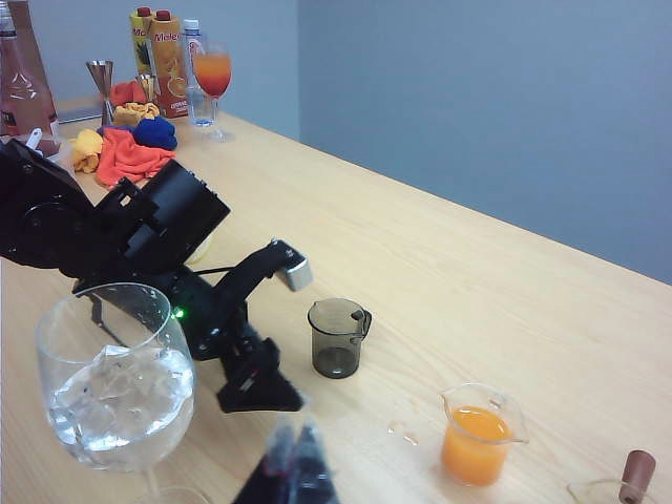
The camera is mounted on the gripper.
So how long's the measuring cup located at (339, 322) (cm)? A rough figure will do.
8 cm

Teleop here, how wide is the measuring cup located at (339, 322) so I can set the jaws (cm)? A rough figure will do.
5 cm

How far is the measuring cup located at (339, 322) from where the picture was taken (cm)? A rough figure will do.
49 cm

